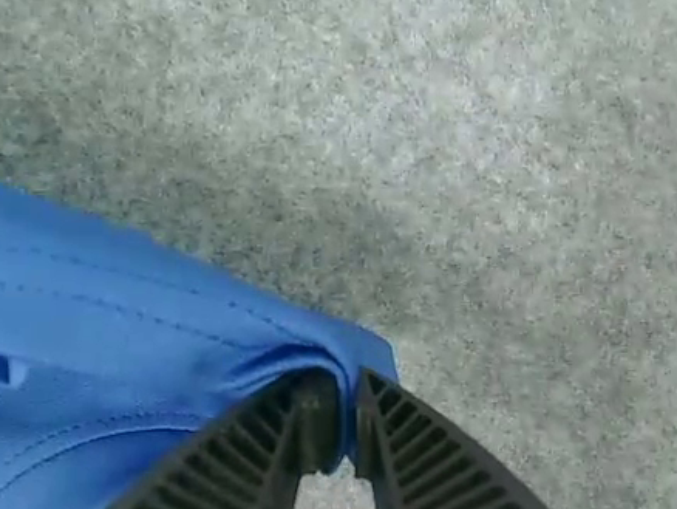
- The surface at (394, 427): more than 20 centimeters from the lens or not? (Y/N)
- N
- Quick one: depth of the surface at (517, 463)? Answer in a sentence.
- The camera depth at the surface at (517, 463) is 21.6 centimeters.
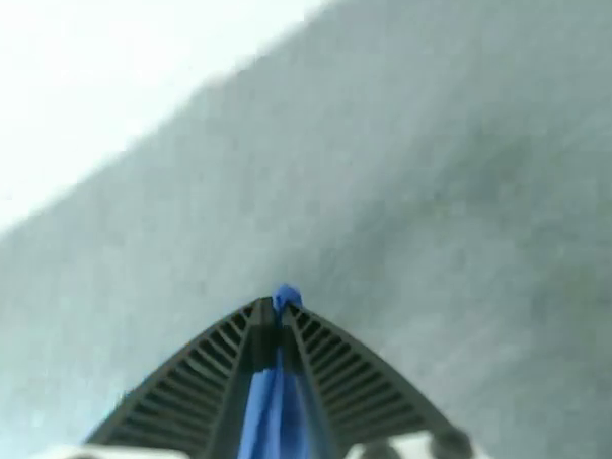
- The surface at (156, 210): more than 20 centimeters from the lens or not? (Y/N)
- Y
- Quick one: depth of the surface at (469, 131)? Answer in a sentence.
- The camera depth at the surface at (469, 131) is 35.2 centimeters.
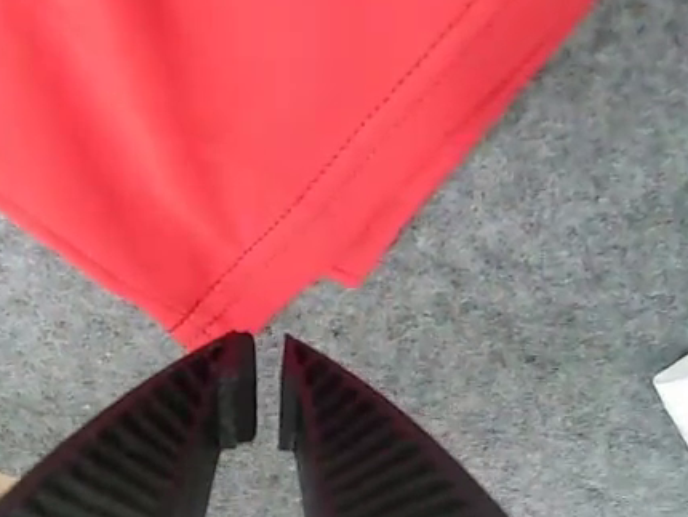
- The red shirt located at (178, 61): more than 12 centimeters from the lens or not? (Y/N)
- Y
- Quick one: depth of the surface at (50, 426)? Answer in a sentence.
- The camera depth at the surface at (50, 426) is 23.6 centimeters.
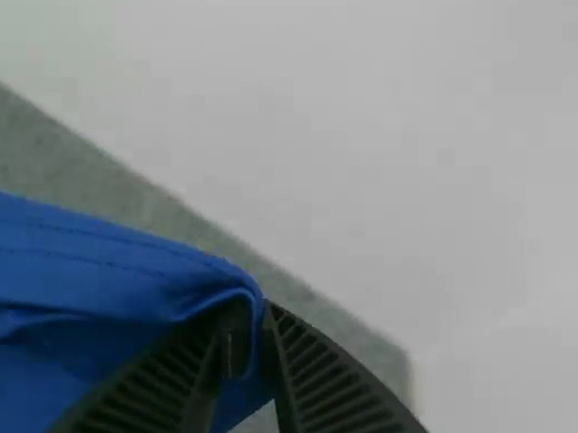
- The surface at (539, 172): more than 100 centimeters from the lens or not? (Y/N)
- N
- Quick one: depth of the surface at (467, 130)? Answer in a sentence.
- The camera depth at the surface at (467, 130) is 47.2 centimeters.
